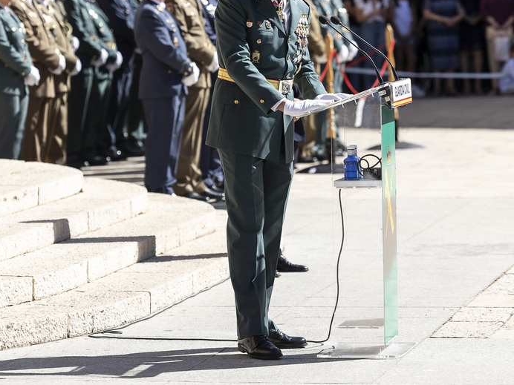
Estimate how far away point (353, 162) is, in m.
8.573
